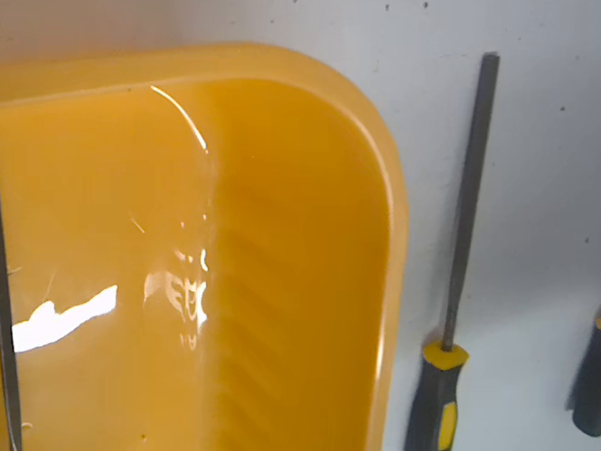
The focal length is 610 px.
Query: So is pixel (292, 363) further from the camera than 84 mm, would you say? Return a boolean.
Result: True
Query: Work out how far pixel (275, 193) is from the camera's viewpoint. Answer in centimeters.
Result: The depth is 17.5 cm.
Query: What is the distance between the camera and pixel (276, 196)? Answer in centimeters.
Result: Maybe 17.4 cm.
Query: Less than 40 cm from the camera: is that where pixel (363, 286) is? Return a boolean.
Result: True
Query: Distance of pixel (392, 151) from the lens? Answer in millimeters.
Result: Somewhere near 139 mm.
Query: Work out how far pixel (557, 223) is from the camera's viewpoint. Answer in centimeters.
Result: Close to 32.3 cm.
